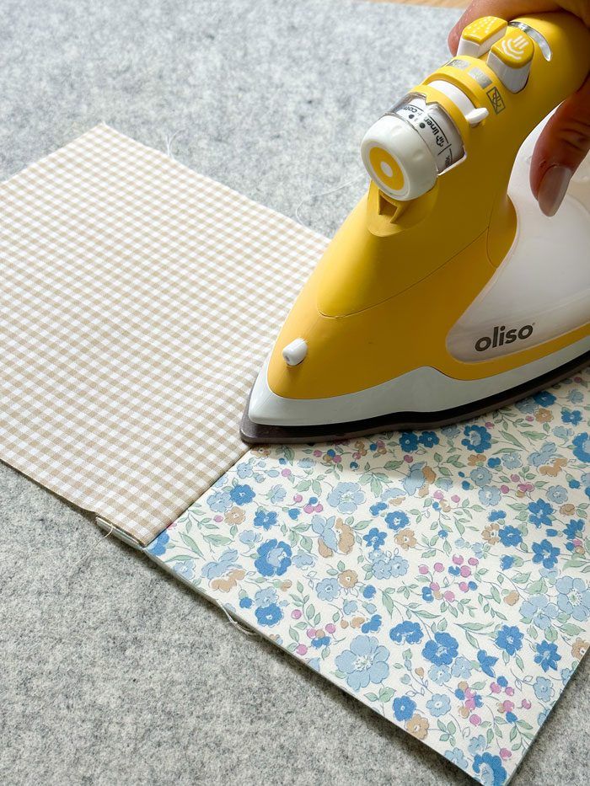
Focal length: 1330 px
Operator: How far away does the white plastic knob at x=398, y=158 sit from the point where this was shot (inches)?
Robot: 14.1 inches
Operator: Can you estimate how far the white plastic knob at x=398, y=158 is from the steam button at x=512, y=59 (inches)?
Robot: 1.7 inches
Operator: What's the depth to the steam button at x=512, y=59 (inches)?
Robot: 14.3 inches
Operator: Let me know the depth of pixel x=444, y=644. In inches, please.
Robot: 15.1 inches
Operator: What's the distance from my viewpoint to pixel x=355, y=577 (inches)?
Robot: 15.6 inches
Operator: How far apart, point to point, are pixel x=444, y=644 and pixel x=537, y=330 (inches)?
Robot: 4.2 inches
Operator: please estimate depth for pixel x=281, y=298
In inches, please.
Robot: 18.5 inches
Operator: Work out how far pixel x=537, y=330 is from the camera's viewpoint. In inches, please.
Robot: 16.7 inches
